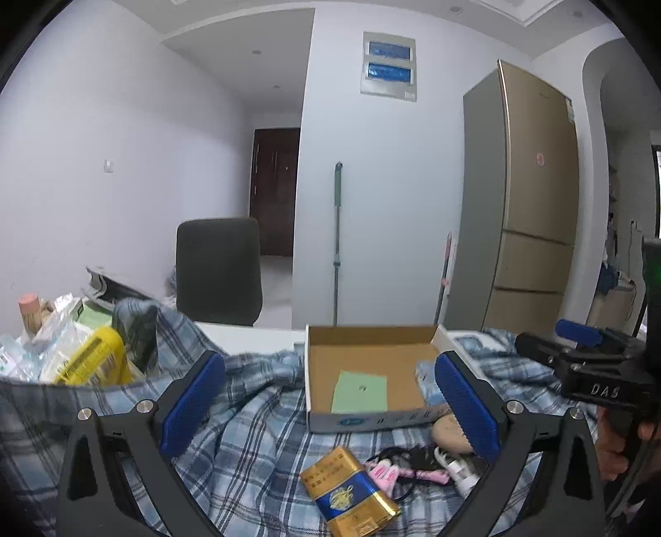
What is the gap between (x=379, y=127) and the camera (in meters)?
1.201

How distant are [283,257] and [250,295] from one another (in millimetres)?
3081

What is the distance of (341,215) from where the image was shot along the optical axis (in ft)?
4.443

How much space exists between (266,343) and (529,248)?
1.091 metres

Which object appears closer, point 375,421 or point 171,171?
point 375,421

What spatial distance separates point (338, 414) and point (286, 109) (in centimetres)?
424.6

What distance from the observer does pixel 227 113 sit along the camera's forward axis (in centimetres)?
254.9

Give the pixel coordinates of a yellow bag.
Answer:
(93,362)

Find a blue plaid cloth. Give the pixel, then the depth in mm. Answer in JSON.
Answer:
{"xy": [248, 417], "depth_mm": 228}

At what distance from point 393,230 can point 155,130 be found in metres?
1.986

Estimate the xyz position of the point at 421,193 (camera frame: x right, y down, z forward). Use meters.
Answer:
(0.504, -0.472, 1.294)

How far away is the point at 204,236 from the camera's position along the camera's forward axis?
88.2cm

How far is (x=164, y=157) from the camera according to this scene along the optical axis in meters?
1.646

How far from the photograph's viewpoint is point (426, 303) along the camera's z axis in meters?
1.476

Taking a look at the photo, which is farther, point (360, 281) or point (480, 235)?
point (360, 281)

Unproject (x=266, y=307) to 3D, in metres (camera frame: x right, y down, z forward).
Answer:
(-0.606, 0.267, 2.358)

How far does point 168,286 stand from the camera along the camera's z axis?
6.642ft

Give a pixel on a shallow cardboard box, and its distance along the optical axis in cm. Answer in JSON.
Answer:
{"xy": [428, 333], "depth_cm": 43.0}

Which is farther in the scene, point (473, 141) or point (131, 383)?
point (473, 141)

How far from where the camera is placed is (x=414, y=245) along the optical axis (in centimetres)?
138.0

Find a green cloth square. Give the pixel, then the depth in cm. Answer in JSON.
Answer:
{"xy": [360, 391], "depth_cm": 31.0}
